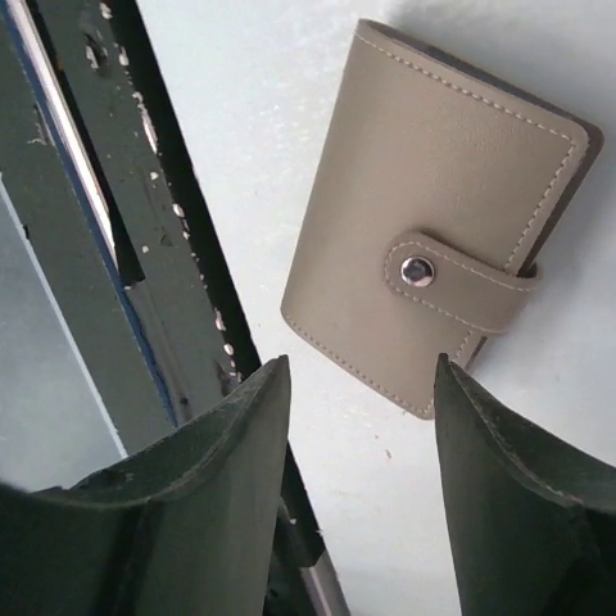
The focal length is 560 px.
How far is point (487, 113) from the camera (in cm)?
14.0
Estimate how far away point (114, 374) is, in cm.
30.9
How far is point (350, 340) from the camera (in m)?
0.189
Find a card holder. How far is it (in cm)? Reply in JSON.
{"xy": [454, 159], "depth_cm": 14.8}
